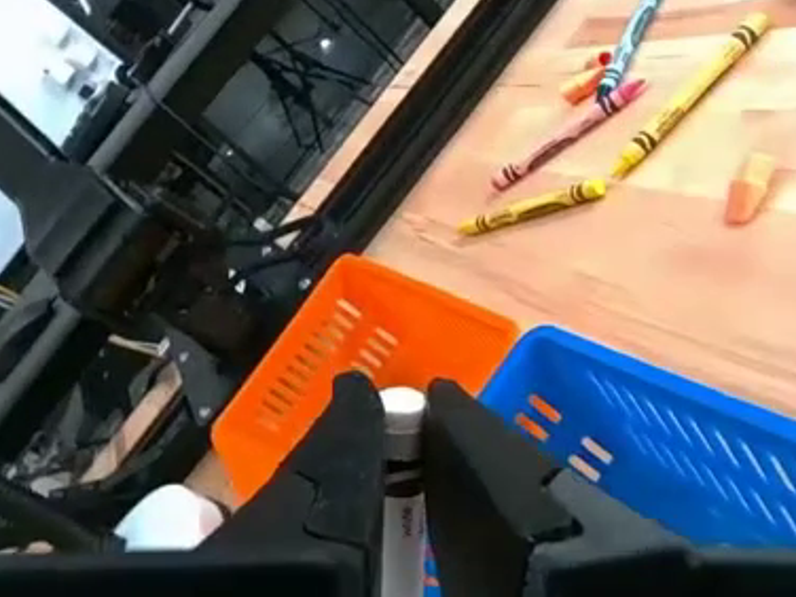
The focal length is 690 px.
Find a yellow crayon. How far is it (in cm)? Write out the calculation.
Pixel: (754, 24)
Edge pixels: (612, 174), (765, 15)
Apparent span = √((765 − 612)² + (174 − 15)²) = 221 px
Actual span ≈ 9.2 cm
Depth = focal length × actual span / apparent span = 690 × 9.2 / 221 = 28.7 cm
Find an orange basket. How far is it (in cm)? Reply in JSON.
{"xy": [380, 324], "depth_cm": 35.5}
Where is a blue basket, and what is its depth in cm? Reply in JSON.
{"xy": [742, 477], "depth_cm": 17.0}
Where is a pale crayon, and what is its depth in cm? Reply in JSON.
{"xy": [604, 109], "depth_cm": 34.9}
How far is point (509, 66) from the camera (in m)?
0.472
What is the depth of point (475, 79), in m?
0.476
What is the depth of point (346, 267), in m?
0.343
